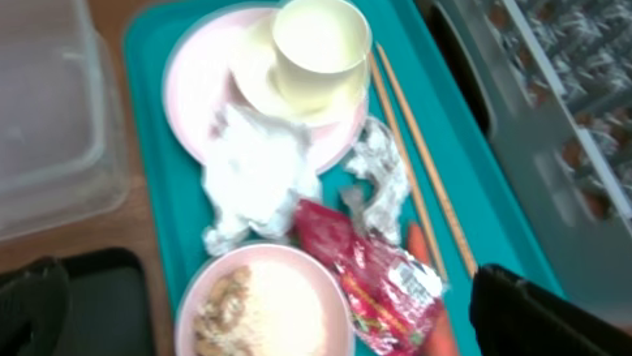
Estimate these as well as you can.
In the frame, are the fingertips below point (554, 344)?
No.
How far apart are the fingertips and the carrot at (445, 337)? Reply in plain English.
roughly 0.278m
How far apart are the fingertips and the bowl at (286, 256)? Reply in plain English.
roughly 0.228m
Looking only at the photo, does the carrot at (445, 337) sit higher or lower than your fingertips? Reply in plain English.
The carrot at (445, 337) is lower in the photo.
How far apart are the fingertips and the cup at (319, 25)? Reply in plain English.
roughly 0.291m
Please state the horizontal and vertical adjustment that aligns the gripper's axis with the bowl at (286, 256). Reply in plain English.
The gripper should go 0.012m right and 0.151m down.
